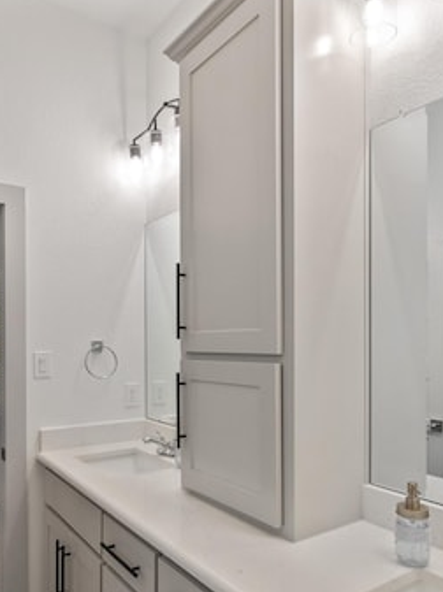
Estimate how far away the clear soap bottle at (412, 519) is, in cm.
111.6
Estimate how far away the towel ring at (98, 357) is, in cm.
238.0
